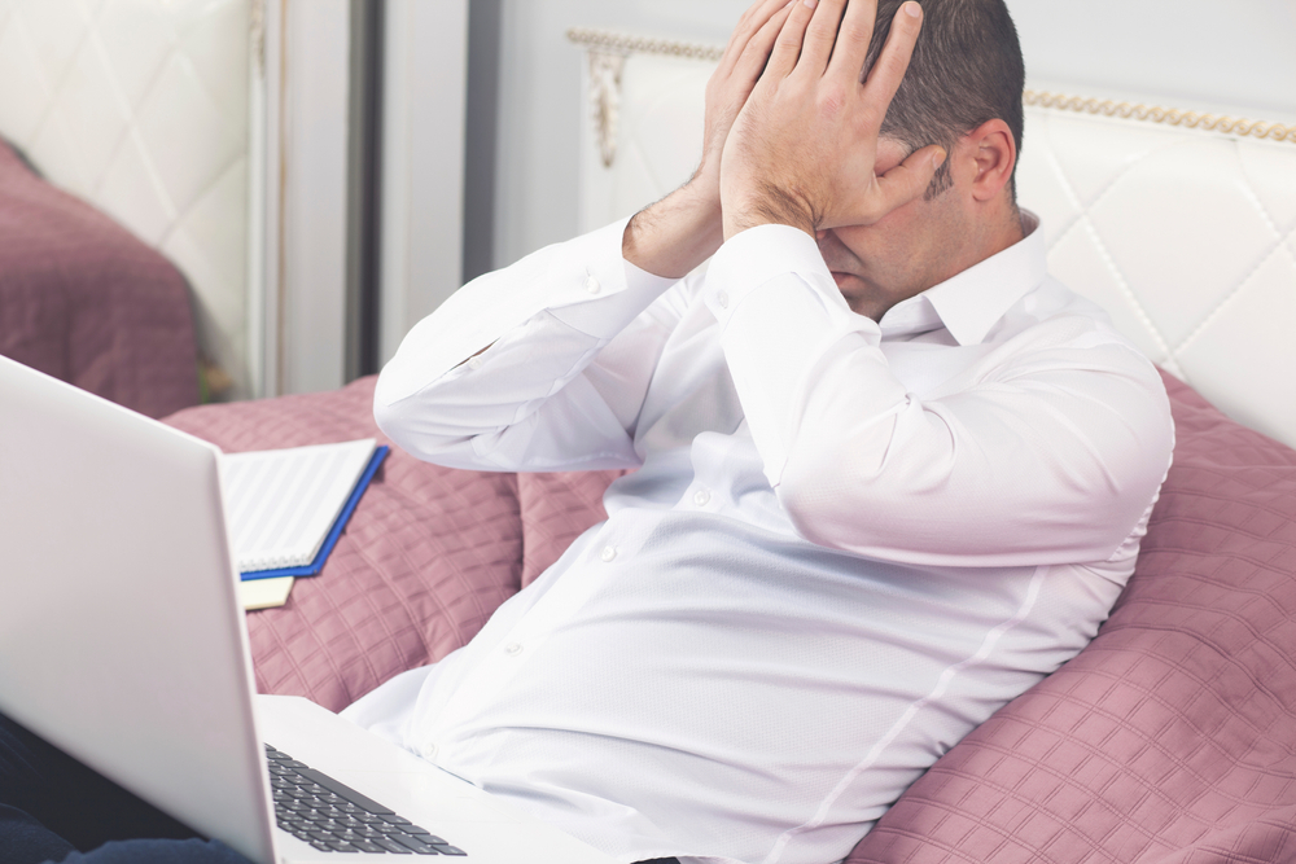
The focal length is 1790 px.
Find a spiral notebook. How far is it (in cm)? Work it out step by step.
Pixel: (293, 504)
Edge pixels: (233, 549), (373, 441)
Apparent size = sqrt((373 - 233)^2 + (549 - 441)^2) = 177 px
True size ≈ 16.5 cm
Depth = focal length * true size / apparent size = 1790 * 16.5 / 177 = 166.9 cm
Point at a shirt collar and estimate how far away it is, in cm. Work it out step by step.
Pixel: (975, 292)
Edge pixels: (883, 337), (1047, 250)
Apparent size = sqrt((1047 - 883)^2 + (337 - 250)^2) = 186 px
True size ≈ 14.1 cm
Depth = focal length * true size / apparent size = 1790 * 14.1 / 186 = 135.7 cm
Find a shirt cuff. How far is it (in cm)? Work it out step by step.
Pixel: (766, 267)
Edge pixels: (706, 277), (822, 261)
Apparent size = sqrt((822 - 706)^2 + (277 - 261)^2) = 117 px
True size ≈ 7.8 cm
Depth = focal length * true size / apparent size = 1790 * 7.8 / 117 = 119.3 cm
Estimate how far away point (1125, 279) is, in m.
1.649
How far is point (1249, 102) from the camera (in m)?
1.584
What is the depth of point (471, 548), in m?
1.621
